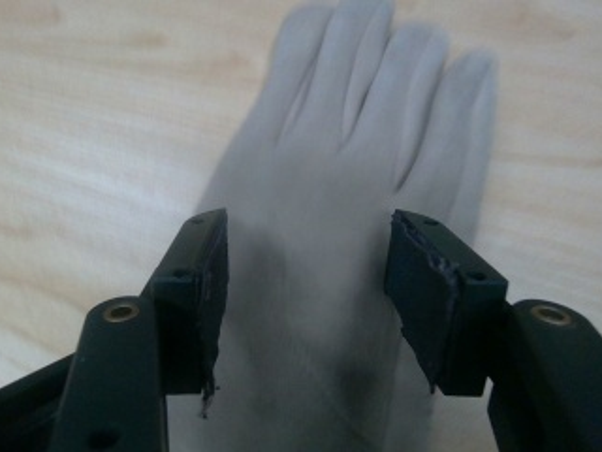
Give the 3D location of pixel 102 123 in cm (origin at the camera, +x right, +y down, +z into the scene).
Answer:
(-7.4, -3.8, 14.6)

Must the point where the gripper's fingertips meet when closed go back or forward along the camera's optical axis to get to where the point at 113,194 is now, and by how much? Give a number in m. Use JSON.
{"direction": "forward", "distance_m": 0.021}

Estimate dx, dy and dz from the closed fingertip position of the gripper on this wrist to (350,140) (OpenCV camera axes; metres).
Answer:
(0.015, -0.032, 0.012)

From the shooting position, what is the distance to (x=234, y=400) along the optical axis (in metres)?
0.087

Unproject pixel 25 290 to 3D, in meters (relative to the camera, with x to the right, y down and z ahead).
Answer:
(-0.084, 0.020, 0.118)

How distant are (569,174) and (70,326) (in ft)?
0.567

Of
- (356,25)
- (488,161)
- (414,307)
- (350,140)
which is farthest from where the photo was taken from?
(356,25)

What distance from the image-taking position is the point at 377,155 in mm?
121

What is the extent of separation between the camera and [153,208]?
0.133 metres

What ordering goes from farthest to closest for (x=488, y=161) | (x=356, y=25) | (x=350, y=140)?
(x=356, y=25) > (x=488, y=161) > (x=350, y=140)

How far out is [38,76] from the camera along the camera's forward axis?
6.07 inches

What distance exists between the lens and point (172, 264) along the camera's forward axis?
0.072 m

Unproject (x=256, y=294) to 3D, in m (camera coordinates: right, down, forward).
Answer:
(-0.011, 0.016, 0.096)

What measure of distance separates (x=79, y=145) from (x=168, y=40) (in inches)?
2.37

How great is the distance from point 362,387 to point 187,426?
3.8cm

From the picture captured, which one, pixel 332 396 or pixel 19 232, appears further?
pixel 19 232

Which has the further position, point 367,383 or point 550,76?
point 550,76

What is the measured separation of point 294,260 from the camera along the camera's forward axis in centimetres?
10.0

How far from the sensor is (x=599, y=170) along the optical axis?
15.3cm

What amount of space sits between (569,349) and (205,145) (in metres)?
0.120

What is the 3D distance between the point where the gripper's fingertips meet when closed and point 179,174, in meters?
0.055

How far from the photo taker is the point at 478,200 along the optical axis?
0.137m

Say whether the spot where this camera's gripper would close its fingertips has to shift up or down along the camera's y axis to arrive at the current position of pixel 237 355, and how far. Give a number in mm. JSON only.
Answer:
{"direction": "down", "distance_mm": 22}

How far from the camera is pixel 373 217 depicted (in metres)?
0.108

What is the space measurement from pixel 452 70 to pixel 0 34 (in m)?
0.188

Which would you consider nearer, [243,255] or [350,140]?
[243,255]
